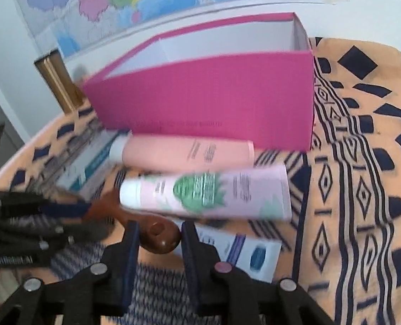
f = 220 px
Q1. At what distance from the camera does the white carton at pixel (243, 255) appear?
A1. 13.7 cm

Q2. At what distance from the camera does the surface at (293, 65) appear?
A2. 15.5 cm

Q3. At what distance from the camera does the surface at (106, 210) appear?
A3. 18.9 cm

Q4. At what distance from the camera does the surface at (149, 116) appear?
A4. 25.9 cm

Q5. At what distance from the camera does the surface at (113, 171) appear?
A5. 26.5 cm

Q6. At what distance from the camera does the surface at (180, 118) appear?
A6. 24.4 cm

